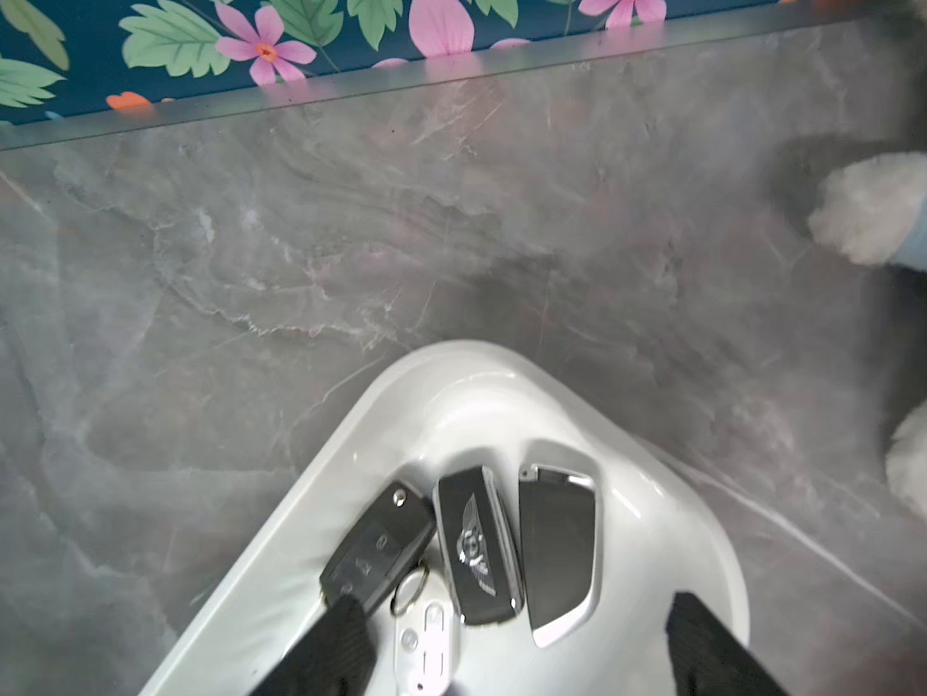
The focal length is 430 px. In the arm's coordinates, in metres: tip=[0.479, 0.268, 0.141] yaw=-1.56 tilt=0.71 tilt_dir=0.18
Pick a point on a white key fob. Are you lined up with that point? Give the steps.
White key fob: at (428, 643)
Spot straight below the gripper: (536, 550)
Error right in the image ≈ -0.052 m
Error up in the image ≈ -0.041 m
Image right, in the arm's axes = (cos(yaw), sin(yaw)) = (cos(-1.56), sin(-1.56)) = (0.011, -1.000)
Image up, in the arm's axes = (-sin(yaw), cos(yaw)) = (1.000, 0.011)
Move = error right × image right + error up × image up = -0.052 × (0.011, -1.000) + (-0.041) × (1.000, 0.011) = (-0.042, 0.052) m
Target = tip + move = (0.479, 0.268) + (-0.042, 0.052) = (0.437, 0.320) m
Distance to move = √((-0.042)² + 0.052²) = 0.067 m
Lined up (within 0.02 m)? 0.067 ≥ 0.02, so no
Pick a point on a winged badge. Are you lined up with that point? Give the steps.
Winged badge: at (476, 544)
Spot straight below the gripper: (536, 550)
Error right in the image ≈ -0.027 m
Error up in the image ≈ 0.002 m
Image right, in the arm's axes = (cos(yaw), sin(yaw)) = (cos(-1.56), sin(-1.56)) = (0.011, -1.000)
Image up, in the arm's axes = (-sin(yaw), cos(yaw)) = (1.000, 0.011)
Move = error right × image right + error up × image up = -0.027 × (0.011, -1.000) + 0.002 × (1.000, 0.011) = (0.002, 0.027) m
Target = tip + move = (0.479, 0.268) + (0.002, 0.027) = (0.481, 0.295) m
Distance to move = √(0.002² + 0.027²) = 0.027 m
Lined up (within 0.02 m)? 0.027 ≥ 0.02, so no
